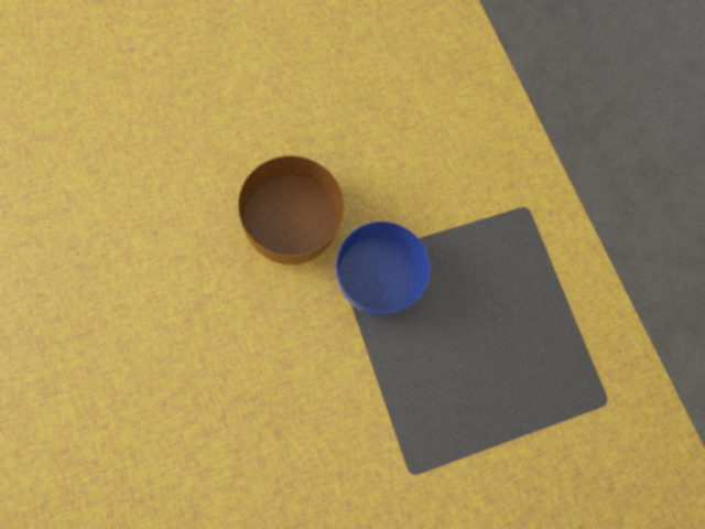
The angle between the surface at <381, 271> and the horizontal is 0°.
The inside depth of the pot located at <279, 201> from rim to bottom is 5.3 cm.
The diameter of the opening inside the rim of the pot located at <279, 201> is 12.4 cm.
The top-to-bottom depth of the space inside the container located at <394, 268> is 4.6 cm.
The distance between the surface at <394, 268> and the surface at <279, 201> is 16.9 cm.
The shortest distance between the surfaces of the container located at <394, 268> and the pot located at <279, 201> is 1.2 cm.
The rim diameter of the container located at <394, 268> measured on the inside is 11.0 cm.
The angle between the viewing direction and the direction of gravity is 16°.
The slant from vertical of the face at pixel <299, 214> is 90°.
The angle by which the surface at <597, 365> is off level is 4°.
